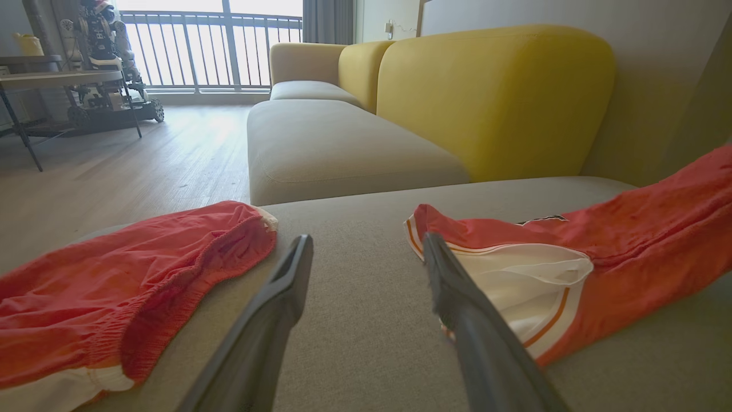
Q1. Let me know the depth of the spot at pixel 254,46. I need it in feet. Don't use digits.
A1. eleven feet

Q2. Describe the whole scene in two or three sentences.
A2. Two red and white garments lie on a grey upholstered surface, one on each side of a pair of dark gripper fingers. Behind them is a sofa with grey seats and yellow backs, in a room with a pale wood-look floor. In the background there is a table on the left, some equipment on a wheeled base, and a large window with a railing outside.

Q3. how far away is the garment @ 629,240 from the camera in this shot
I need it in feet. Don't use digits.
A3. one foot

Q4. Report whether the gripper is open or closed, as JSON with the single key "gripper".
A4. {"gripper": "open"}

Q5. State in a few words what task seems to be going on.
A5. Picking up or sorting clothes

